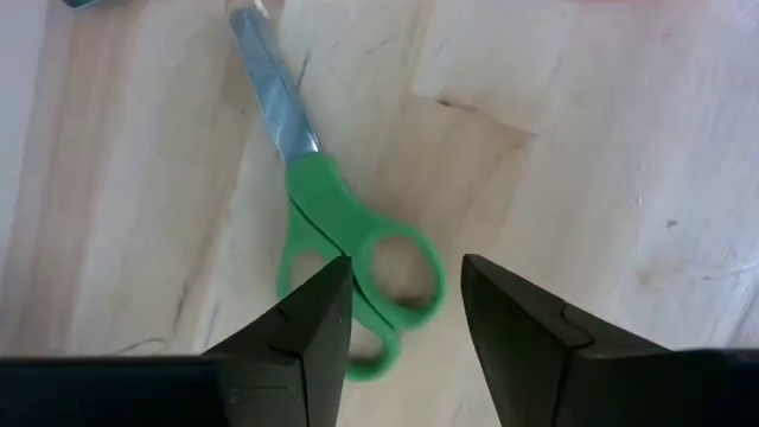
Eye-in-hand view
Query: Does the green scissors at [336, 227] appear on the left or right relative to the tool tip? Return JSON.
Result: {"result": "left"}
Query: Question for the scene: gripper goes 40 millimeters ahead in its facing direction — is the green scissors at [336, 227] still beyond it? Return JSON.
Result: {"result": false}
